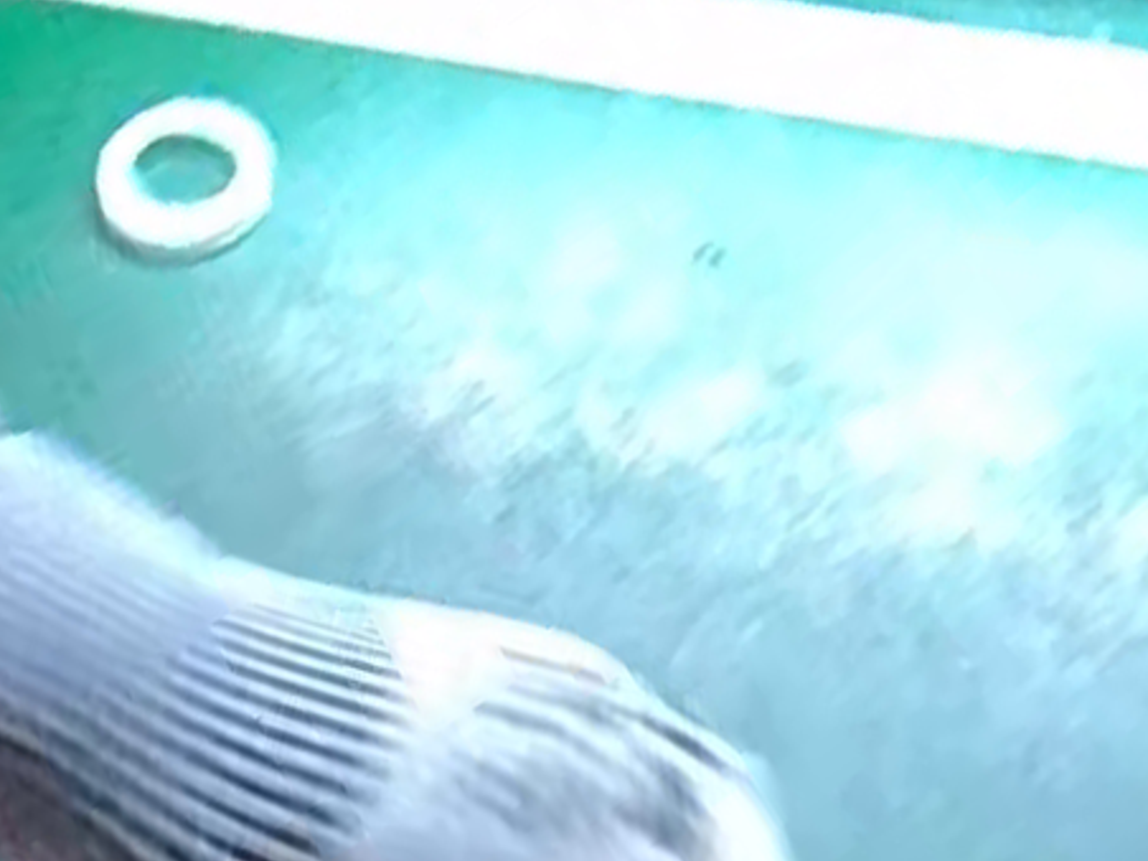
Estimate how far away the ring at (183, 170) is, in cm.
65.4
